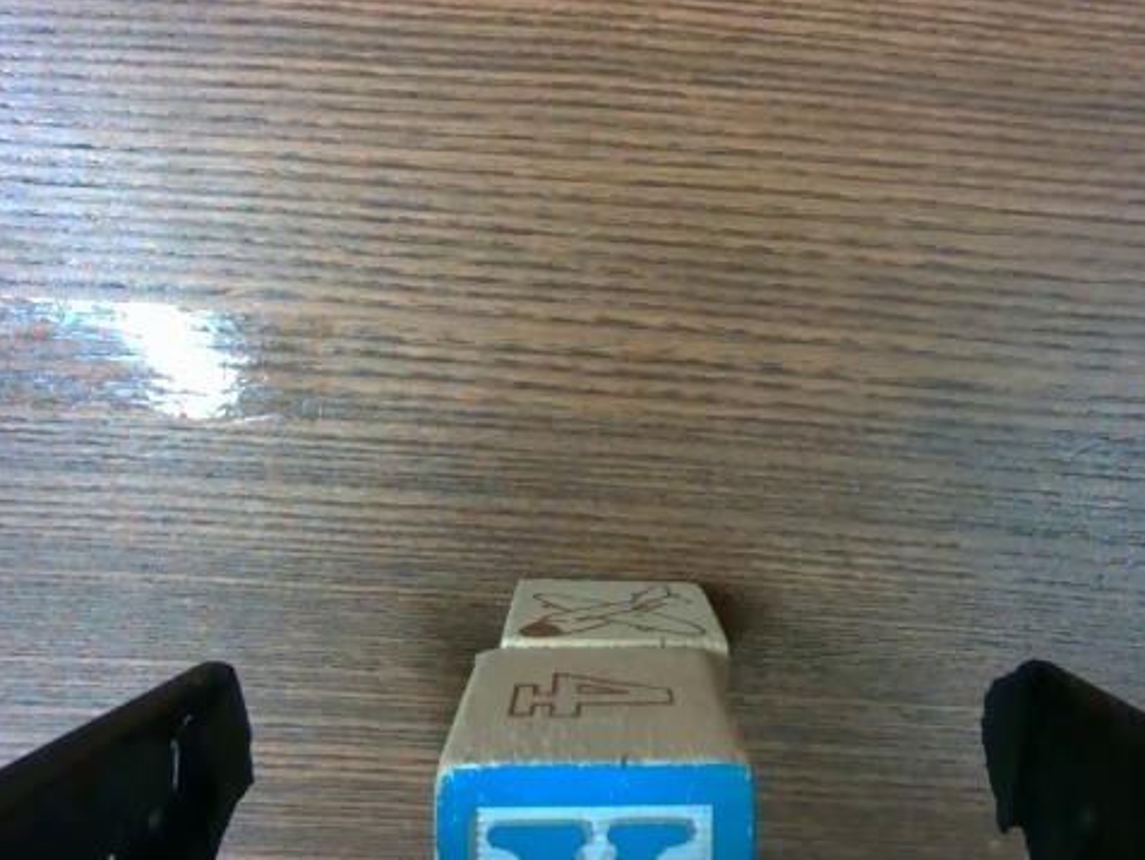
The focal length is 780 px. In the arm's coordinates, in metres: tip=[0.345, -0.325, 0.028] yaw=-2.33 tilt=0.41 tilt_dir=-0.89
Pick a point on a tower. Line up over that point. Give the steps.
Tower: at (591, 745)
Where the gripper would land: (622, 705)
Gap right in the image ~ -0.003 m
Gap up in the image ~ 0.002 m
Image right, in the arm's axes = (cos(yaw), sin(yaw)) = (cos(-2.33), sin(-2.33)) = (-0.688, -0.725)
Image up, in the arm's axes = (-sin(yaw), cos(yaw)) = (0.725, -0.688)
Move = gap right * image right + gap up * image up = -0.003 * (-0.688, -0.725) + 0.002 * (0.725, -0.688) = (0.004, 0.001) m
Goal = tip + move = (0.345, -0.325) + (0.004, 0.001) = (0.349, -0.324) m
Distance to move = sqrt(0.004**2 + 0.001**2) = 0.004 m
Lined up to begin with (within 0.02 m)? 0.004 < 0.02, so yes
